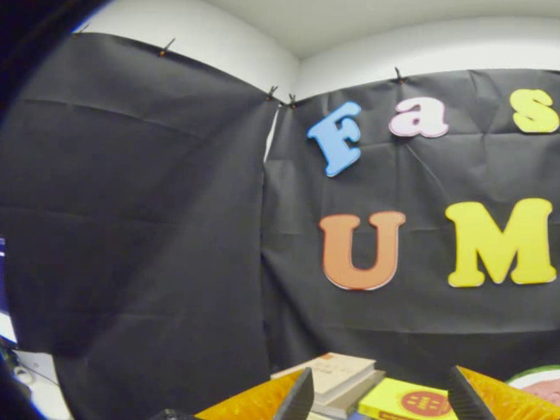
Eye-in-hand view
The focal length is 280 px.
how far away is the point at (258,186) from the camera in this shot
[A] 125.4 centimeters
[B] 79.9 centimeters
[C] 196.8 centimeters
A
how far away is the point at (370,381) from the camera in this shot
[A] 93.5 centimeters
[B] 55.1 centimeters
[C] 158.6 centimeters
B
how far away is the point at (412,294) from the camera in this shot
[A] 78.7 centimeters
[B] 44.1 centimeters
A
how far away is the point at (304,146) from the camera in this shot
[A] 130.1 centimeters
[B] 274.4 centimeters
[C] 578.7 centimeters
A
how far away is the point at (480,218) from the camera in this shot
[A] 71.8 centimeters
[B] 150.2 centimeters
A
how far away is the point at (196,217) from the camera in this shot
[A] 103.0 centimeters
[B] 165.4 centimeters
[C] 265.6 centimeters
A
